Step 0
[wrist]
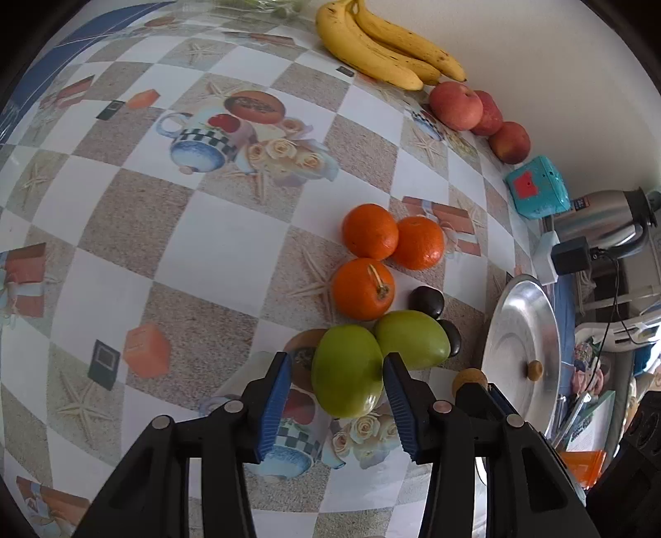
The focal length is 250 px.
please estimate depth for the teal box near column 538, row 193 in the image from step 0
10.0 inches

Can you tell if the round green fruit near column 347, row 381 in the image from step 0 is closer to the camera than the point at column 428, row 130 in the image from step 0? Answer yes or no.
Yes

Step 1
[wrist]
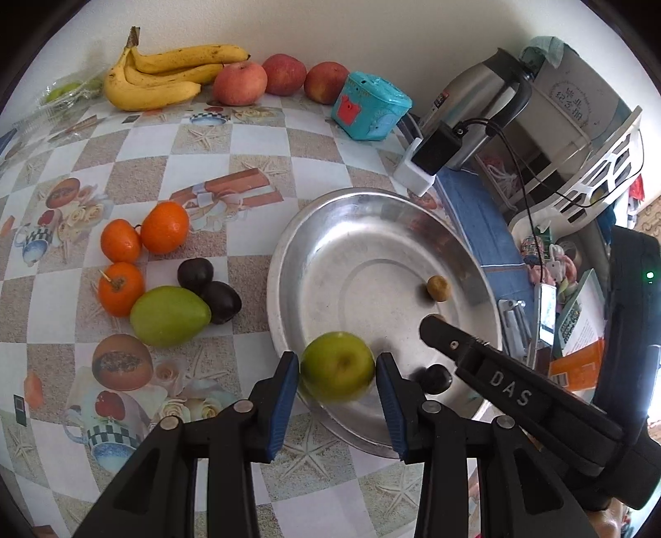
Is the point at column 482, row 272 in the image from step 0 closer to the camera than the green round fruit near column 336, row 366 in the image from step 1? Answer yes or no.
No

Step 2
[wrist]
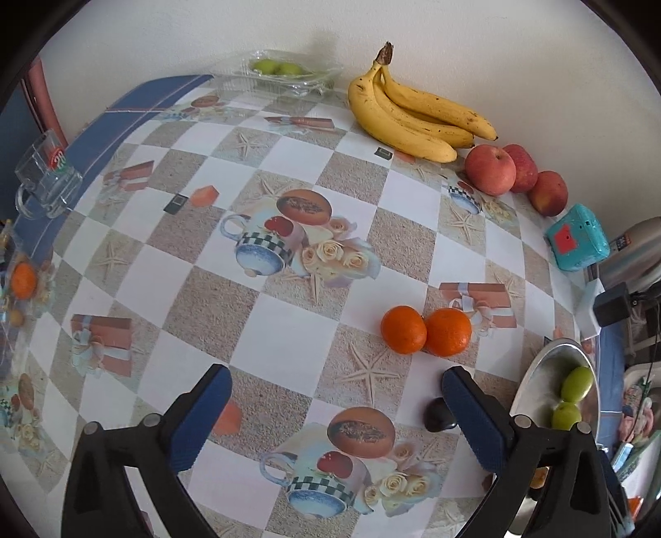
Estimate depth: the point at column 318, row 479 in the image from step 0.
5.1 inches

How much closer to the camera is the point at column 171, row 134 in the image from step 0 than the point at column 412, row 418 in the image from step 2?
1.9 inches

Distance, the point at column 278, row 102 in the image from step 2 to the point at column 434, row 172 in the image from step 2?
9.8 inches

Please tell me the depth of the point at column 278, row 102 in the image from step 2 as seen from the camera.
11.6 inches

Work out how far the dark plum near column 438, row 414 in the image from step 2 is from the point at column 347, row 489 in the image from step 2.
3.5 inches

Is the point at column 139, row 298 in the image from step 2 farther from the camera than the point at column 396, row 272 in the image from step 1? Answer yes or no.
No

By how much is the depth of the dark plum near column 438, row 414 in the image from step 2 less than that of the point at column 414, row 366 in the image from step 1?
1.8 inches

